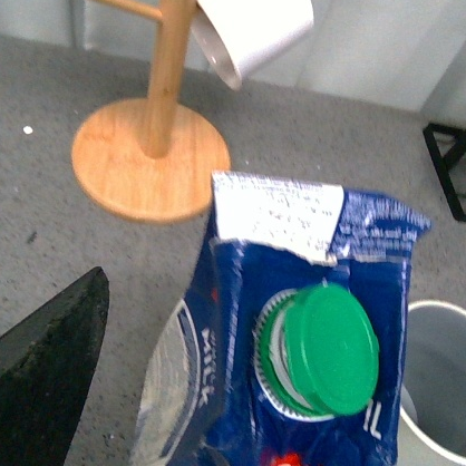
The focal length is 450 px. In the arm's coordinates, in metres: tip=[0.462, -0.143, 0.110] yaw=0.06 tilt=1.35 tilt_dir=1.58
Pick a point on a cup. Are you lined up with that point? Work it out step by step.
Cup: pixel (255, 11)
Spot straight below the gripper: (282, 313)
Gap right in the image ≈ -0.004 m
Gap up in the image ≈ 0.224 m
Image right, in the arm's axes = (cos(yaw), sin(yaw)) = (cos(0.06), sin(0.06)) = (0.998, 0.060)
Image up, in the arm's axes = (-sin(yaw), cos(yaw)) = (-0.060, 0.998)
Move = gap right · image right + gap up · image up = -0.004 · (0.998, 0.060) + 0.224 · (-0.060, 0.998) = (-0.017, 0.223) m
New position = tip + move = (0.462, -0.143) + (-0.017, 0.223) = (0.445, 0.080) m
Length of the move = √((-0.017)² + 0.223²) = 0.224 m
Lined up (within 0.02 m)? 0.224 ≥ 0.02, so no
